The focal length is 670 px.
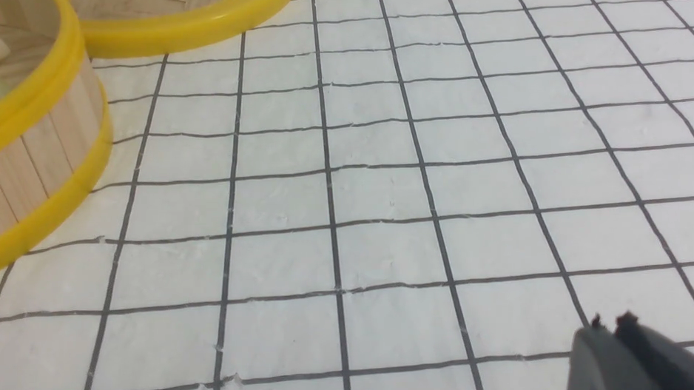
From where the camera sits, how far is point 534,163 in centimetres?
33.8

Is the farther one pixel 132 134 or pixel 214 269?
pixel 132 134

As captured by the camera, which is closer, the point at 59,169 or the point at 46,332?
the point at 46,332

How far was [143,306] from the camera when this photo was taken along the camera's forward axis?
0.913ft

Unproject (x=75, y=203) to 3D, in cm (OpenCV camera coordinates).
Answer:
(-13.1, 0.4, 32.5)

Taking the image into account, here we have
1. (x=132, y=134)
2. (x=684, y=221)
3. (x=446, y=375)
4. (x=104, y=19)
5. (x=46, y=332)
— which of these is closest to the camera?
(x=446, y=375)

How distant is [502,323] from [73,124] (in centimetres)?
21.5

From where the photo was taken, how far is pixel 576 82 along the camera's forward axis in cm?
39.1

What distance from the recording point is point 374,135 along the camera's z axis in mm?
363

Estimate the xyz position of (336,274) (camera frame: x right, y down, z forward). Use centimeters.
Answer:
(-0.5, 3.4, 28.7)

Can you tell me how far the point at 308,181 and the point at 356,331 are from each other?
9.6 centimetres

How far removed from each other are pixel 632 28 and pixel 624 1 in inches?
1.54

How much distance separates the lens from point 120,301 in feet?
0.922

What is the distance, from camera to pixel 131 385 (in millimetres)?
250

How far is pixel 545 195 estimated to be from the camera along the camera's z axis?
0.320 m

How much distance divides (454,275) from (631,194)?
0.331 ft

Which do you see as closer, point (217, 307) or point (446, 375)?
point (446, 375)

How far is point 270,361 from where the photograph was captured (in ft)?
0.837

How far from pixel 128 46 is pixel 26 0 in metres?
0.063

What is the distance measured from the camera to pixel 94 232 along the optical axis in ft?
1.025

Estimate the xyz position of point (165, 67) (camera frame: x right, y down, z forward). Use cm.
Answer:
(-11.3, -7.9, 42.2)

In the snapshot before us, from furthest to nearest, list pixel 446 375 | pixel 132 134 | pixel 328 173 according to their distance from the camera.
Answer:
1. pixel 132 134
2. pixel 328 173
3. pixel 446 375

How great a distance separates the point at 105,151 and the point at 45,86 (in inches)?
2.39
